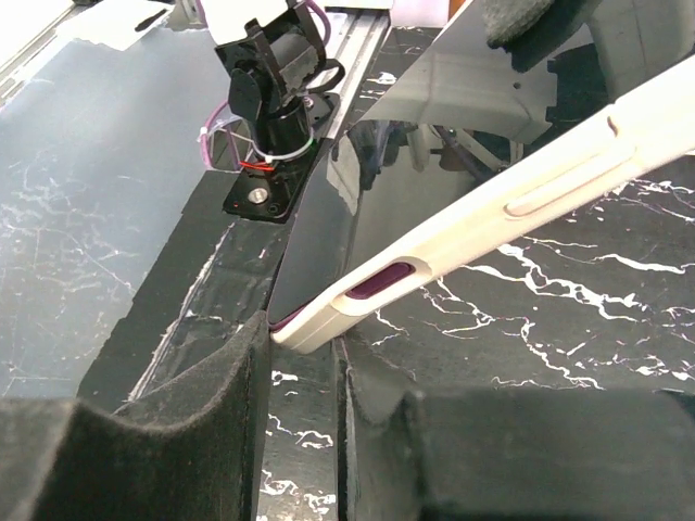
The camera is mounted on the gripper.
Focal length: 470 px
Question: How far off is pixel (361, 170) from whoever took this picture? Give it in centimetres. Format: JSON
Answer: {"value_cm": 11.9}

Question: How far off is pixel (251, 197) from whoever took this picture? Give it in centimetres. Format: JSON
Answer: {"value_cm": 46.6}

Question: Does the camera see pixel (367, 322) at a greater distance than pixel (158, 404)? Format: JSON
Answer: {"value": true}

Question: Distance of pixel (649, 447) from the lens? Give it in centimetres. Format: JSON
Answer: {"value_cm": 3.2}

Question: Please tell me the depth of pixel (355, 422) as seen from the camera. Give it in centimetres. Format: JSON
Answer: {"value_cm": 7.2}

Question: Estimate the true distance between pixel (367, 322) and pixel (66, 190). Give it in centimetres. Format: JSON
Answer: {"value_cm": 38.4}

